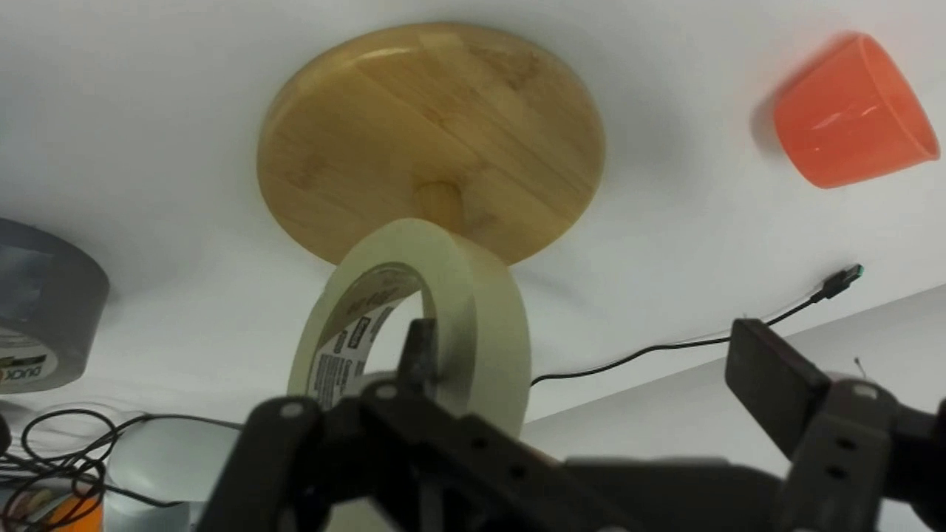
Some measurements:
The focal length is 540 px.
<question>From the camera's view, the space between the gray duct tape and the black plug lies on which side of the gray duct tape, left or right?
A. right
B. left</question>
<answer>A</answer>
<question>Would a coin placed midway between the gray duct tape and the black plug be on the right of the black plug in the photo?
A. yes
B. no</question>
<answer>B</answer>
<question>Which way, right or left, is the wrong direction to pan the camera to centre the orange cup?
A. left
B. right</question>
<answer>A</answer>
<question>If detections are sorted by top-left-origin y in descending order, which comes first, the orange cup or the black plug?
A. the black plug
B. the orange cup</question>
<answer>A</answer>
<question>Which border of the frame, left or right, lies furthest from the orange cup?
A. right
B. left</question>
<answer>B</answer>
